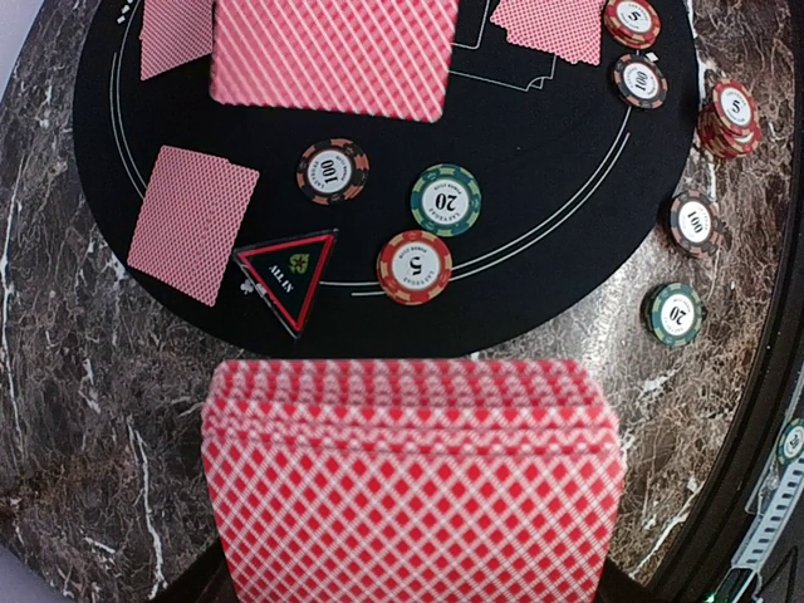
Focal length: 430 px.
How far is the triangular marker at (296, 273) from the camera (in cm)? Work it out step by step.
Actual span ≈ 5.1 cm
Opposite edges: (263, 298), (330, 249)
Apparent span = √((330 − 263)² + (298 − 249)²) = 83 px
Depth = focal length × actual span ÷ apparent span = 430 × 5.1 ÷ 83 = 26.4 cm
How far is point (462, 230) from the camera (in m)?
0.238
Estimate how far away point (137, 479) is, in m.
0.282
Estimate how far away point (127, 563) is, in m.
0.292
